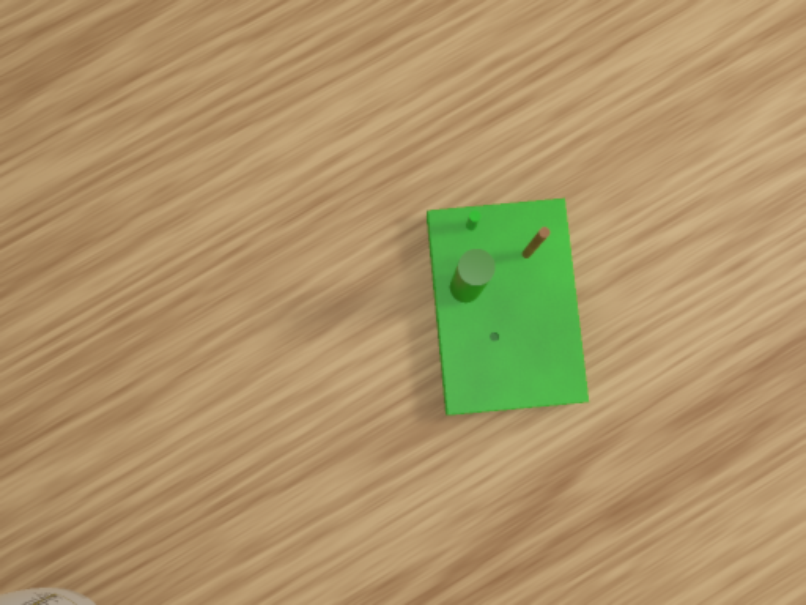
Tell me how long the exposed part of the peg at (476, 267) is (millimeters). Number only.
53
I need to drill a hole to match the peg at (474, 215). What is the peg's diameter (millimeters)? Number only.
5
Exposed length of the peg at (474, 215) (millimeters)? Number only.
18
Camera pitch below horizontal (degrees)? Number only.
83
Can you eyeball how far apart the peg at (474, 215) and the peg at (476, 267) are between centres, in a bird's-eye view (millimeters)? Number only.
27
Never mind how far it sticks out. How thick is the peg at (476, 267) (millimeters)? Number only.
14
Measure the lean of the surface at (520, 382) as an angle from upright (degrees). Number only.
90
